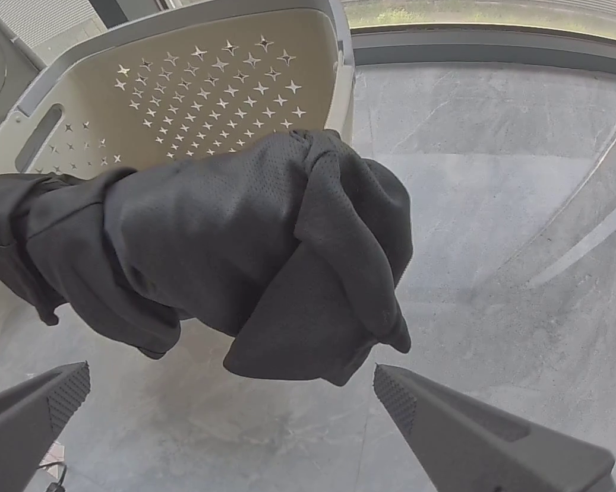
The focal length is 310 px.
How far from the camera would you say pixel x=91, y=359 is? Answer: 46.5 cm or so.
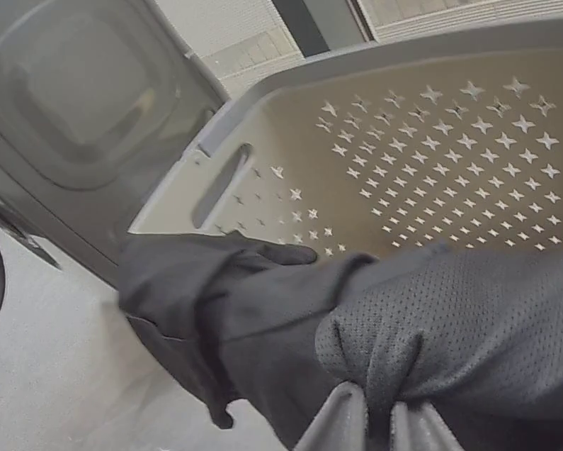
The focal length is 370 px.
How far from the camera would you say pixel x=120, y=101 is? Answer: 56.4 cm or so.
